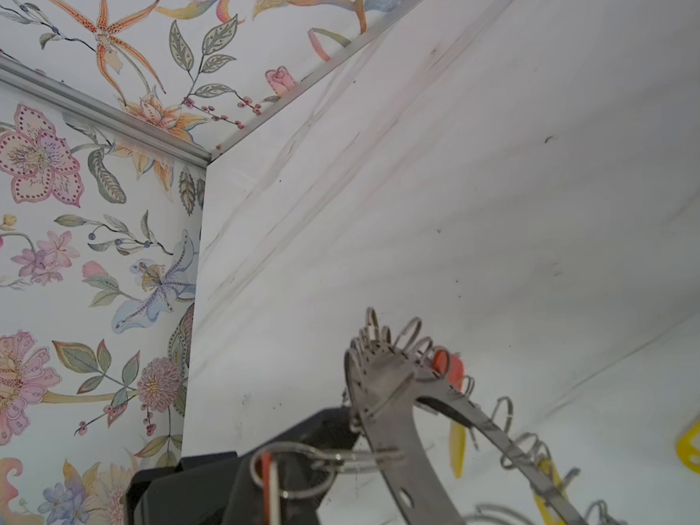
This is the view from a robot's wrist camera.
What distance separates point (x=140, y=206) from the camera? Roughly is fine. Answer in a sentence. From the viewpoint of this photo, point (x=140, y=206) is 73 centimetres away.
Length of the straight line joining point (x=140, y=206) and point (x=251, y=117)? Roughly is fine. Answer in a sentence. distance from point (x=140, y=206) to point (x=251, y=117) is roughly 28 centimetres
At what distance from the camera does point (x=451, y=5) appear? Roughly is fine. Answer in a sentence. Along the camera's viewing axis, point (x=451, y=5) is 48 centimetres out.
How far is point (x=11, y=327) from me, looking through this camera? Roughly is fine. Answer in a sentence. In camera coordinates, point (x=11, y=327) has a depth of 52 centimetres.
